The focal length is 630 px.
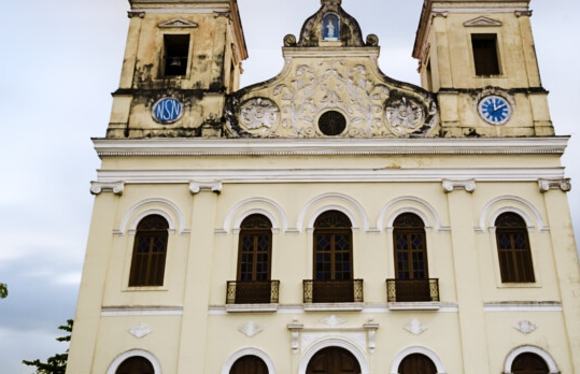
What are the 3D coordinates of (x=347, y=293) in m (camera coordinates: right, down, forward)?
(1.50, 2.70, 16.32)

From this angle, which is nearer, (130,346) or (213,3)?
(130,346)

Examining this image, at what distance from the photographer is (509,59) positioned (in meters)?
18.7

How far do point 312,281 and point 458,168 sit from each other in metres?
5.10

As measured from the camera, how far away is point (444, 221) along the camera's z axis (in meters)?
16.9

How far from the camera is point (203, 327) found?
16.1 metres

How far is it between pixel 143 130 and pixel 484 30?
10.8 metres

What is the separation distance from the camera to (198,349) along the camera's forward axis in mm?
15957

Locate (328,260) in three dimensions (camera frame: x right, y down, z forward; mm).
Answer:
(1068, 1913, 16867)

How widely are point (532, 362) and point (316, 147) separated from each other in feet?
25.8

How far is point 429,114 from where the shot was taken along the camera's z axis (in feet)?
59.8

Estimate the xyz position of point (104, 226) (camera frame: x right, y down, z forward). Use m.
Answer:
(-4.81, 0.99, 17.21)

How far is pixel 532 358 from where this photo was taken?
15.6 m

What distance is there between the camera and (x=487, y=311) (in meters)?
16.0

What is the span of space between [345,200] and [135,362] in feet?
21.9

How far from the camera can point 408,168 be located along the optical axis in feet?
57.1

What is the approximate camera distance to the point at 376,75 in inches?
739

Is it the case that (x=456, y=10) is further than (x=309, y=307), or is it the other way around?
(x=456, y=10)

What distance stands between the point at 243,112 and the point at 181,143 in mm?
2099

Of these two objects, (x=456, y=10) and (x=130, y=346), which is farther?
(x=456, y=10)

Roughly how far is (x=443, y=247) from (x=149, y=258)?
777 centimetres
